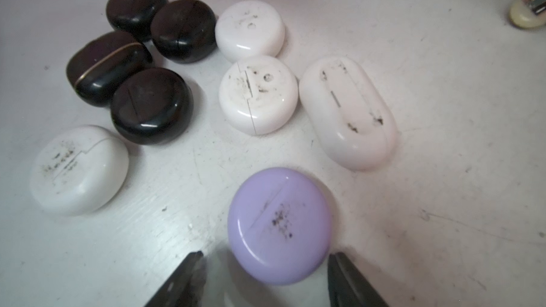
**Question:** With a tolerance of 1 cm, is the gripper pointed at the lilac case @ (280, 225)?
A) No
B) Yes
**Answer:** A) No

